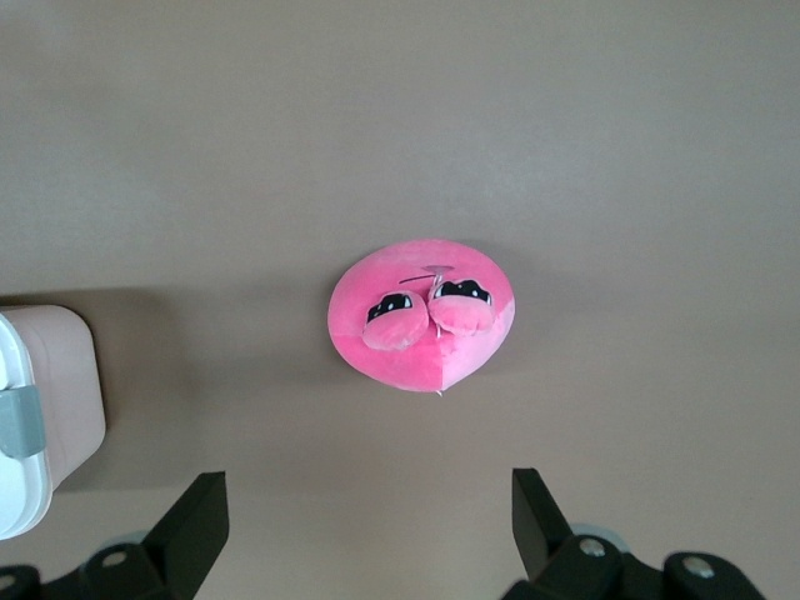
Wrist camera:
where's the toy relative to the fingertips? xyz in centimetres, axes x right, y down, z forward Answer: (2.5, -5.2, 22.6)
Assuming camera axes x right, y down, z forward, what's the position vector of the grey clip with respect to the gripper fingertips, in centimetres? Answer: (-33.8, 3.5, 27.3)
